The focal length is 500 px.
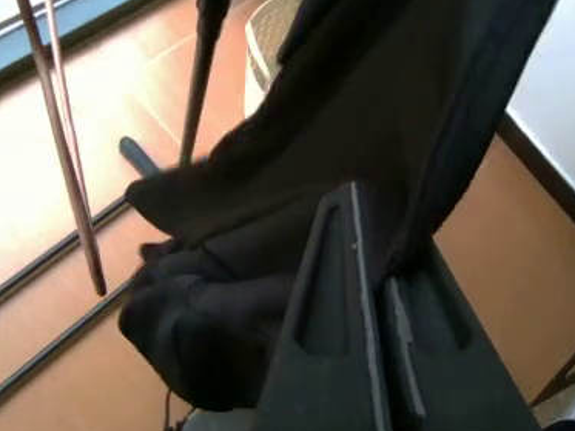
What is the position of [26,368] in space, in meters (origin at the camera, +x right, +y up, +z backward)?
(-0.539, -0.319, -1.080)

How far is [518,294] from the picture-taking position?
4.406 feet

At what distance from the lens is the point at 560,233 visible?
1.418 m

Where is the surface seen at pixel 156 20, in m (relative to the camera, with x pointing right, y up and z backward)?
(-0.333, 0.500, -1.321)

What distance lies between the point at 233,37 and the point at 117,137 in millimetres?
422

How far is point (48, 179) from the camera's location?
1182mm

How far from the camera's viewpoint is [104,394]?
1103 mm

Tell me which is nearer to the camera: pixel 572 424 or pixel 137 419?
pixel 572 424

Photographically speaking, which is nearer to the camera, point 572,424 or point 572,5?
point 572,424

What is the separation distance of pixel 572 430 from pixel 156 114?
3.709 ft

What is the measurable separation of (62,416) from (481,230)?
1.109 metres

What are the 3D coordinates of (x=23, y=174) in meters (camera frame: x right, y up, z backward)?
(-0.587, 0.092, -1.171)

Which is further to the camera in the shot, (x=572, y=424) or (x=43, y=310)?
(x=43, y=310)

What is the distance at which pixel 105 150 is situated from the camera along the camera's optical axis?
1225mm

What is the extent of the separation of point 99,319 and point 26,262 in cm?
19.9

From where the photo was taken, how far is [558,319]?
1.361 metres

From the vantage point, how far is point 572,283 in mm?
1394

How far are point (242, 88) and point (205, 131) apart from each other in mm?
160

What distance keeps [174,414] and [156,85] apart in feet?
2.581

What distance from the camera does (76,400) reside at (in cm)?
108.8

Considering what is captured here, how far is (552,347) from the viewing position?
133.8 cm
